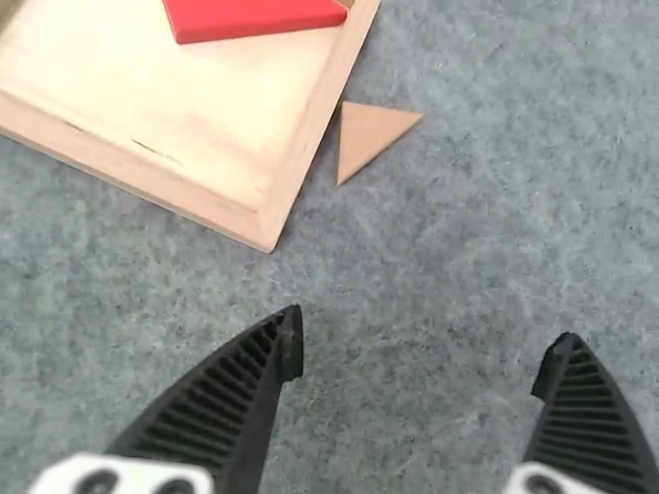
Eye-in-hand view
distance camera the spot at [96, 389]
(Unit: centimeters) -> Approximately 15.0cm
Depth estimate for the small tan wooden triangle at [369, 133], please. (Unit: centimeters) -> Approximately 18.9cm
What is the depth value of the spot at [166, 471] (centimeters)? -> Approximately 7.2cm
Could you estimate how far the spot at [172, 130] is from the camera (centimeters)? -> Approximately 16.7cm
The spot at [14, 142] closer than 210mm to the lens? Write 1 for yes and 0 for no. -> 1
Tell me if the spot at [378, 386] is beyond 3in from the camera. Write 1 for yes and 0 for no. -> 1
